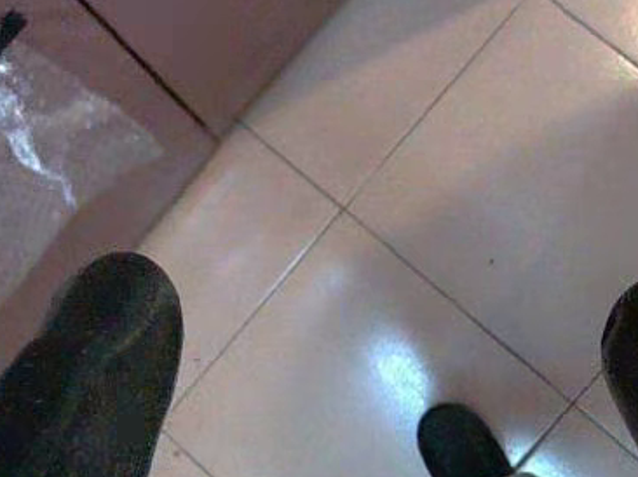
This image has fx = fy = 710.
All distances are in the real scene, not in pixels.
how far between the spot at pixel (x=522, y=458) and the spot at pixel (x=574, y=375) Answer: ~9.5cm.
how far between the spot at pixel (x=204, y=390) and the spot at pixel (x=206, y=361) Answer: ~3.0cm.
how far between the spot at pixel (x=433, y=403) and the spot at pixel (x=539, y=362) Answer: ~11.0cm.
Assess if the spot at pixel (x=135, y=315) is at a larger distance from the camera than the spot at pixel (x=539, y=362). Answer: Nope.
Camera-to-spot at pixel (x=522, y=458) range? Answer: ~65.9cm.
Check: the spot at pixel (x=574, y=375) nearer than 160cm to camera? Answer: Yep.
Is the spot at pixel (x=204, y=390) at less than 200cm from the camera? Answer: Yep.
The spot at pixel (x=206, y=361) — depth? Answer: ~71.8cm.
